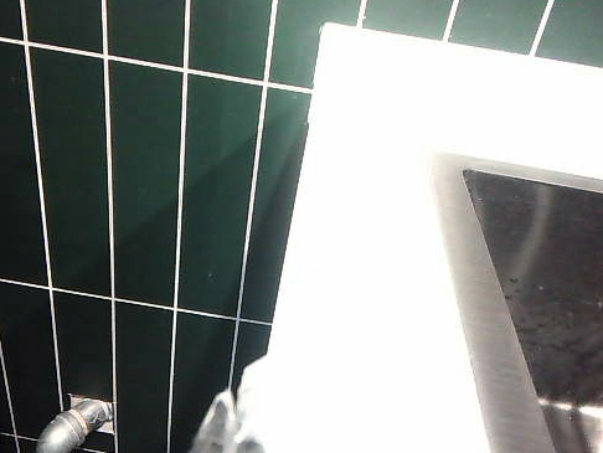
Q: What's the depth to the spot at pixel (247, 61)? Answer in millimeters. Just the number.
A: 517
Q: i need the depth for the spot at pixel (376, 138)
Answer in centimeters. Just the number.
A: 43.1
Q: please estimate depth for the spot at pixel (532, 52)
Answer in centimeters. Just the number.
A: 49.7
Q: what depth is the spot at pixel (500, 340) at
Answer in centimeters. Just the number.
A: 25.7
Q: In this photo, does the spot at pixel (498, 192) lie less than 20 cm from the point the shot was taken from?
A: nope
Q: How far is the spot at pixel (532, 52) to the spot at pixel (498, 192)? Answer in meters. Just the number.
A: 0.165
